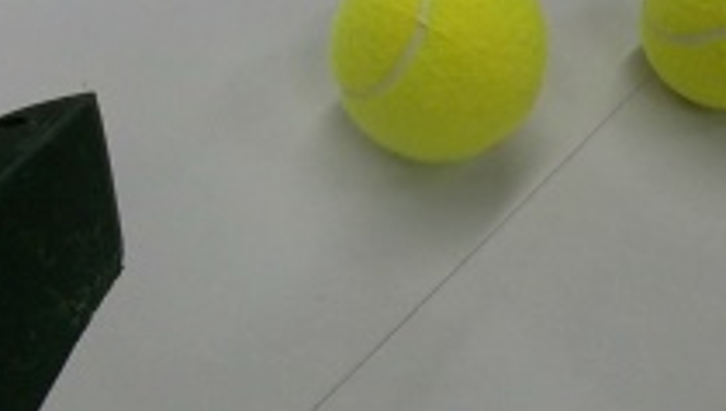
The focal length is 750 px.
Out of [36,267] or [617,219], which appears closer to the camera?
[36,267]

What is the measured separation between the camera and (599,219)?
9.48 inches

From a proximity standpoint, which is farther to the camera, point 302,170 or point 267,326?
point 302,170

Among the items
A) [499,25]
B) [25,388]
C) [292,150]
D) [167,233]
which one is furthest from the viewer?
[292,150]

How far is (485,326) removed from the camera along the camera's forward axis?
0.21 m

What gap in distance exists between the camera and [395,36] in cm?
20.2

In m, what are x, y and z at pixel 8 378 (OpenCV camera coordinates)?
(-0.034, 0.017, 0.075)

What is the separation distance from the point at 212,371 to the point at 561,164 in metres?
0.13

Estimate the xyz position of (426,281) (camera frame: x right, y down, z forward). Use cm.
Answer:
(1.9, 2.2, 22.1)

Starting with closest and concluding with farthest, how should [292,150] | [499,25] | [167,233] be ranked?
1. [499,25]
2. [167,233]
3. [292,150]

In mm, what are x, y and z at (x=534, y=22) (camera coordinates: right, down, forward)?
(49, -53, 212)

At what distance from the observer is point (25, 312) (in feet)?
0.26

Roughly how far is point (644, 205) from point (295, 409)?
13.3 centimetres

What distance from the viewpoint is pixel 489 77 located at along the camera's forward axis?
20.3 centimetres

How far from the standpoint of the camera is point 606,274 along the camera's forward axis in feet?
0.75

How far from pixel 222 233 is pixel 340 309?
0.139ft

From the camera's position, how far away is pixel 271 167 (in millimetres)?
240

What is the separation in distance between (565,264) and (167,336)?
119mm

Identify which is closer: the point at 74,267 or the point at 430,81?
the point at 74,267

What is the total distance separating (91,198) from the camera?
9.1 centimetres

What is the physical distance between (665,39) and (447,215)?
9.8cm

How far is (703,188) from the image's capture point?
25.3 cm

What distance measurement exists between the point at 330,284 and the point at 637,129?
5.08 inches
